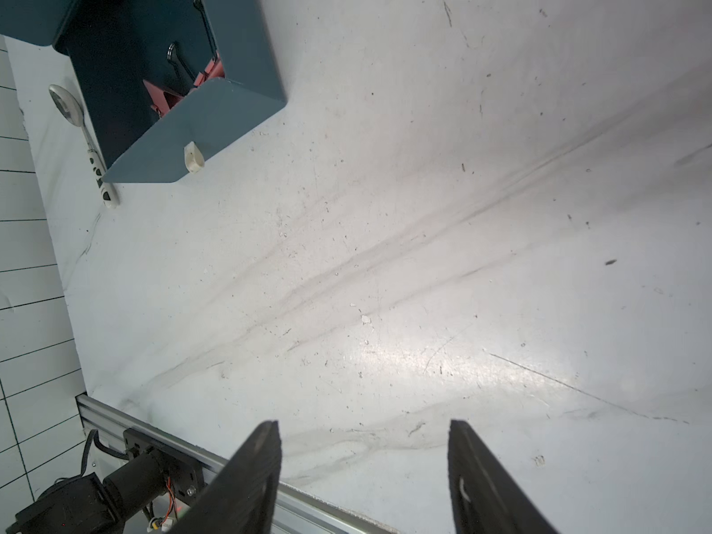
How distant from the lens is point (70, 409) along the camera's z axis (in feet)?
1.990

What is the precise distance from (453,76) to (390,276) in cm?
12.8

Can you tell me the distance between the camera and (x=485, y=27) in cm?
17.0

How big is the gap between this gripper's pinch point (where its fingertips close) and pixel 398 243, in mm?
142

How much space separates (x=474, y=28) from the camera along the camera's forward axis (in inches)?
6.81

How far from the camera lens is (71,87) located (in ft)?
1.426

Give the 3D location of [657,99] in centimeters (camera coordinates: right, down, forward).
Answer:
(14.4, -7.4, 13.8)

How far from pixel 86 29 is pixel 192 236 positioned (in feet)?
0.668

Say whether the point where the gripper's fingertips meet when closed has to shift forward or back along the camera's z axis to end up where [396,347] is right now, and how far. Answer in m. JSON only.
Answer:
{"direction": "forward", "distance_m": 0.136}

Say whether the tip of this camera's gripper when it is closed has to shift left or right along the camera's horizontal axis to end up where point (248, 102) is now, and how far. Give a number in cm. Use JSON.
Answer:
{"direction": "left", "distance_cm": 8.3}

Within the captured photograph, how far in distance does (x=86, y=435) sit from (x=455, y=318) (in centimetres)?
79.2

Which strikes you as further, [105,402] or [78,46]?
[105,402]

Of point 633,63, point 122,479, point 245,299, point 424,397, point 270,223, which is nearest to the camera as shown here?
point 633,63

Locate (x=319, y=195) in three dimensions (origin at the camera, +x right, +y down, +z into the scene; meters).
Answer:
(-0.029, -0.054, 0.246)

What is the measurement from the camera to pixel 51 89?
41.1 cm

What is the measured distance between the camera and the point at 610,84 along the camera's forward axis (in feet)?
0.479

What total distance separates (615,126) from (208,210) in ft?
1.100

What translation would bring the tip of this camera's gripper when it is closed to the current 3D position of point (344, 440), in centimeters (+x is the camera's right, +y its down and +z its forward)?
(-1.3, 9.7, 17.8)

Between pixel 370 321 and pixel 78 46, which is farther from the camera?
pixel 78 46

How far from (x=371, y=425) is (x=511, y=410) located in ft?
0.376

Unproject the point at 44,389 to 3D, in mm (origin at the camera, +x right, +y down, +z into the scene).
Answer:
(-583, 215, 577)

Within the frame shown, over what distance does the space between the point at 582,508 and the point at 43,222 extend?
859mm

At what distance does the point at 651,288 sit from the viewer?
149 millimetres

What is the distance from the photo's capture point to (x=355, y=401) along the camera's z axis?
0.259 m

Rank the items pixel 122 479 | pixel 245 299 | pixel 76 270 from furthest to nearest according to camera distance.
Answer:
pixel 76 270 > pixel 122 479 > pixel 245 299

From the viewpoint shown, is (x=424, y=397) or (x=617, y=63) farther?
(x=424, y=397)

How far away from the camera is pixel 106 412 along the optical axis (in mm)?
544
